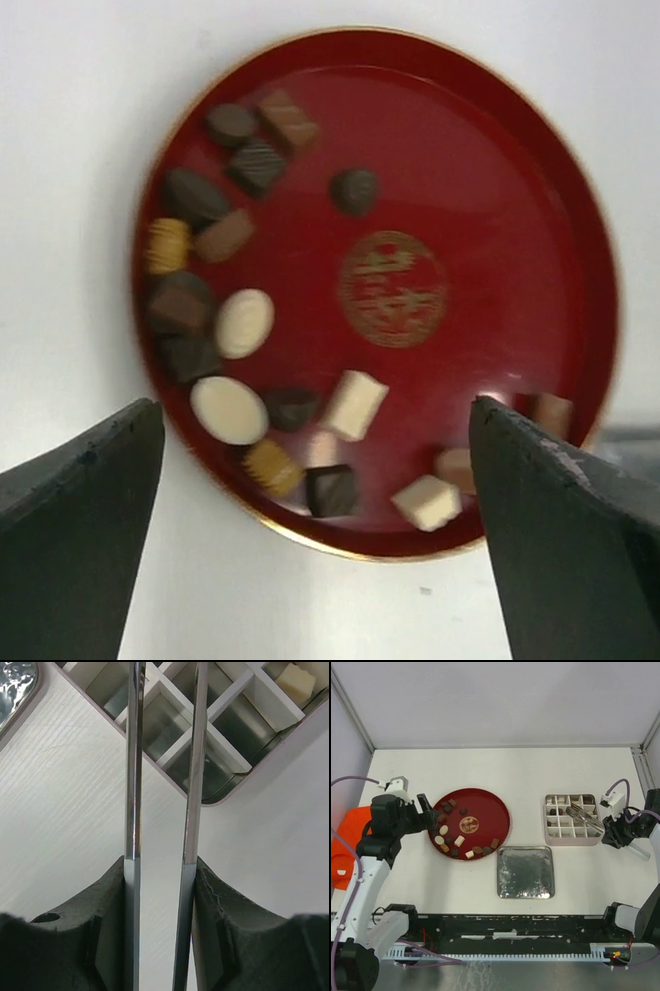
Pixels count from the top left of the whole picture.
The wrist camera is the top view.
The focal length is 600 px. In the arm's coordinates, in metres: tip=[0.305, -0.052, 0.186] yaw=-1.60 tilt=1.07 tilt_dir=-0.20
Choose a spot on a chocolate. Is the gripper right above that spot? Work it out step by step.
Chocolate: pixel (245, 324)
Spot straight below the gripper: (225, 417)
Offset right in the image ≈ 0.010 m
Offset up in the image ≈ 0.047 m
Image right, in the arm's axes = (cos(yaw), sin(yaw)) = (cos(-1.60), sin(-1.60)) = (-0.029, -1.000)
Image up, in the arm's axes = (-sin(yaw), cos(yaw)) = (1.000, -0.029)
Move = offset right × image right + offset up × image up = 0.010 × (-0.029, -1.000) + 0.047 × (1.000, -0.029) = (0.047, -0.011) m
Goal = tip + move = (0.305, -0.052) + (0.047, -0.011) = (0.352, -0.063) m
Distance to move = √(0.047² + (-0.011)²) = 0.048 m
Lined up (within 0.02 m)? 0.048 ≥ 0.02, so no
